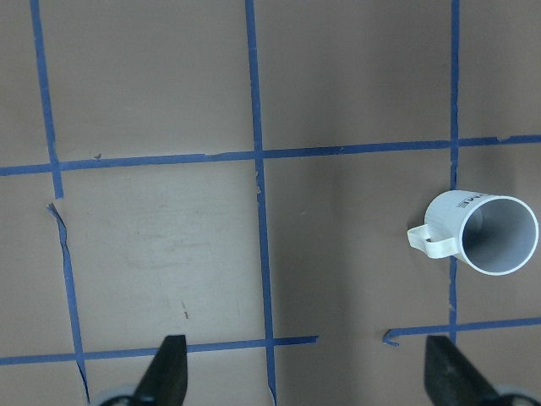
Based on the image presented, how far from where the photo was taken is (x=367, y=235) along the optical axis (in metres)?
0.484

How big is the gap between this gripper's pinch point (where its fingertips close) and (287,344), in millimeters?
359

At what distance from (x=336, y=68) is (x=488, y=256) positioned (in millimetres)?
273

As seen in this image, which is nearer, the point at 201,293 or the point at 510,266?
the point at 510,266

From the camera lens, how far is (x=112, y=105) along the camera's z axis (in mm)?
450

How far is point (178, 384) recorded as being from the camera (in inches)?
5.24

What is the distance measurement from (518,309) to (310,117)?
1.204 feet

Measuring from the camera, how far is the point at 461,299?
1.644 ft

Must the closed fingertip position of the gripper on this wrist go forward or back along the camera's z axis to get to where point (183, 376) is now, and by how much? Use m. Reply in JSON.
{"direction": "back", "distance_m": 0.021}

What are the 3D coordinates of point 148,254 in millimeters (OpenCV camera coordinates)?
(-150, 60, 474)

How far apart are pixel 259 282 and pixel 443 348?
1.193 ft

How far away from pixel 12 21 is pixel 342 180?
41.4 cm

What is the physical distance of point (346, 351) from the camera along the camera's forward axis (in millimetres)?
503

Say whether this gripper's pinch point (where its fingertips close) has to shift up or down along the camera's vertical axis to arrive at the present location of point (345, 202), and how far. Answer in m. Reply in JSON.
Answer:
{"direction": "up", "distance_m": 0.060}

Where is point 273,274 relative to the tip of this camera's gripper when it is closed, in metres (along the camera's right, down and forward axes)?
(-0.012, 0.029, 0.325)

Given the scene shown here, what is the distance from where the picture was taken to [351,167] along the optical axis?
0.472 metres

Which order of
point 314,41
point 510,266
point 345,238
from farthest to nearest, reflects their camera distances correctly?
point 345,238, point 314,41, point 510,266

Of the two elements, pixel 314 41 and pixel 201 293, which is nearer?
pixel 314 41

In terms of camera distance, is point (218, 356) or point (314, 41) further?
point (218, 356)

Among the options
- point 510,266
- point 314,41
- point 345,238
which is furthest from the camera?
point 345,238

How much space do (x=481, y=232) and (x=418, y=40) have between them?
9.50 inches

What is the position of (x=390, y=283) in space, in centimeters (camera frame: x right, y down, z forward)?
(14.9, 10.0, 49.4)

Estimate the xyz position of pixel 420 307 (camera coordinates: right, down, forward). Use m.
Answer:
(0.188, 0.131, 0.500)

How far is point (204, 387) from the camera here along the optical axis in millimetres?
500

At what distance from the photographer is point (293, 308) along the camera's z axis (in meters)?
0.492

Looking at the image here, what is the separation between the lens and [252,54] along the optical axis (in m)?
0.449

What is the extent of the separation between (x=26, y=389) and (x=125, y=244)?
0.228 metres
